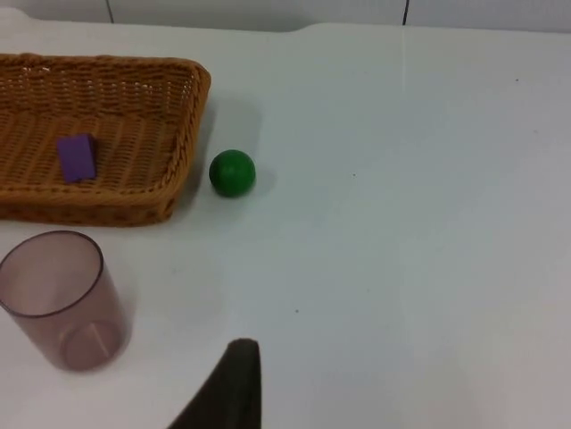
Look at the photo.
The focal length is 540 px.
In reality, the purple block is 31 mm wide.
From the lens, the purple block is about 515 mm away.
